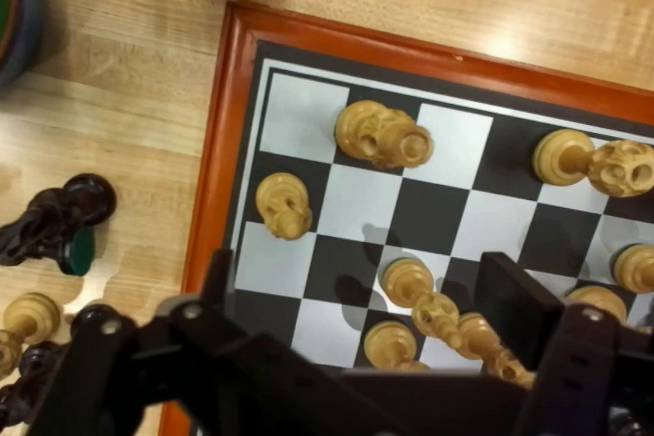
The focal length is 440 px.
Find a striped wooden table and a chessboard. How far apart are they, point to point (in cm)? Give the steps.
Striped wooden table: at (141, 127), depth: about 25.2 cm
Chessboard: at (359, 200), depth: about 24.6 cm
Offset in the image plane: about 12.9 cm
Depth offset = 25.2 - 24.6 = 0.6 cm
Straight-line distance = sqrt(offset in the image plane^2 + depth offset^2) = sqrt(12.9^2 + 0.6^2) = 12.9 cm
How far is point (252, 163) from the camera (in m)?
0.240
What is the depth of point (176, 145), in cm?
25.5
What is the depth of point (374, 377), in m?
0.095
